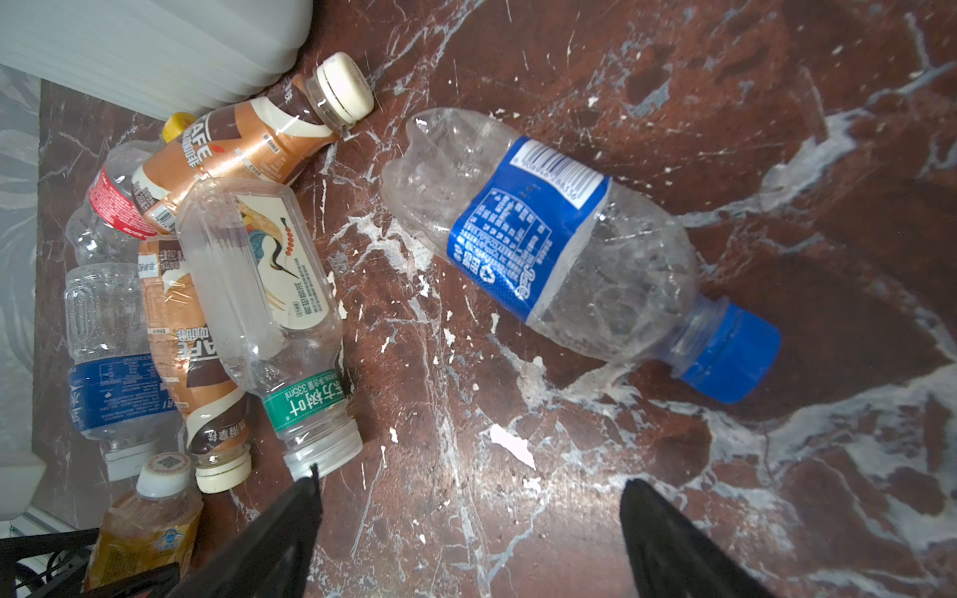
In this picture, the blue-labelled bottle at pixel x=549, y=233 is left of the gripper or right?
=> Right
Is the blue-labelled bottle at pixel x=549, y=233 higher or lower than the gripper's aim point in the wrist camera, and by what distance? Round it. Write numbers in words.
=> Five centimetres up
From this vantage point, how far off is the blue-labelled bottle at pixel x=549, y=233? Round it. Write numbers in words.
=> Thirteen centimetres
